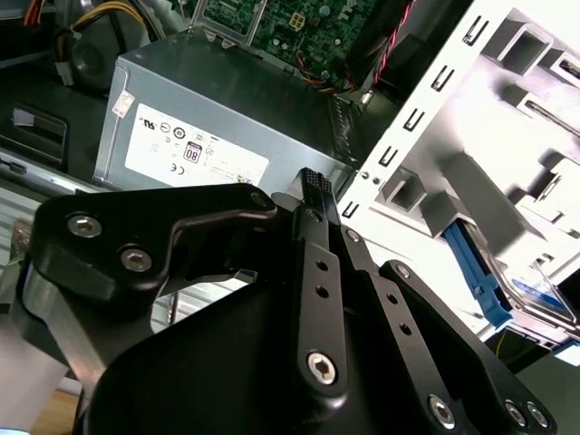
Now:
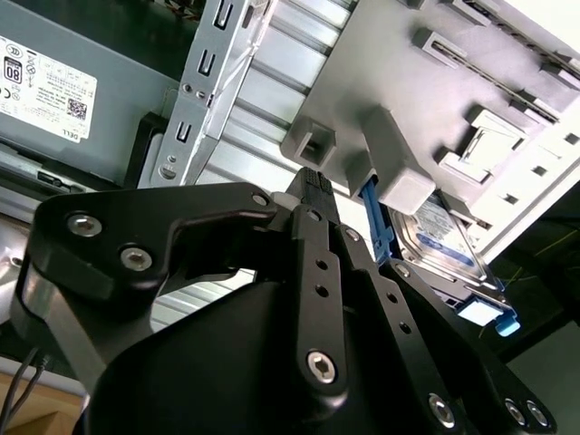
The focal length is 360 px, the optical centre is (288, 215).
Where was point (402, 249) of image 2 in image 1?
[508, 298]
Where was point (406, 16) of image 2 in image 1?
[497, 75]
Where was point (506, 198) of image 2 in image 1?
[569, 233]
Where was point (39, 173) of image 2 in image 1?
hidden
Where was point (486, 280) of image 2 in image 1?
[576, 322]
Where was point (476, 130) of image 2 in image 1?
[553, 175]
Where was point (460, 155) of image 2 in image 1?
[536, 197]
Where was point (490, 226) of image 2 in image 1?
[553, 258]
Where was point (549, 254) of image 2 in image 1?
hidden
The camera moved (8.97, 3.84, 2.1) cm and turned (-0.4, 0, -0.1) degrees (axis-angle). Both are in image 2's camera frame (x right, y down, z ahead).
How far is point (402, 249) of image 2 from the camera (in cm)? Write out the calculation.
Match in image 1: (508, 298)
Lens distortion: small
Without the rotation = (508, 298) rotated by (0.4, 0, 0.1) degrees = (508, 296)
Shift in x = 508 - 402 = 106 px
Pixels from centre = 508 - 288 = 220 px
Depth = (focal length * move right - pixels from centre * move ahead) / shift = (360 * 8.97 - 220 * 2.1) / 106 = (3229.2 - 462) / 106 = 2767.2 / 106 = 26.1 cm
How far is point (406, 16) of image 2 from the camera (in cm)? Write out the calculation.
Match in image 1: (497, 75)
Lens distortion: small
Without the rotation = (497, 75) rotated by (0.4, 0, 0.1) degrees = (498, 72)
Shift in x = 498 - 406 = 92 px
Pixels from centre = 498 - 288 = 210 px
Depth = (focal length * move right - pixels from centre * move ahead) / shift = (360 * 8.97 - 210 * 2.1) / 92 = (3229.2 - 441) / 92 = 2788.2 / 92 = 30.3 cm
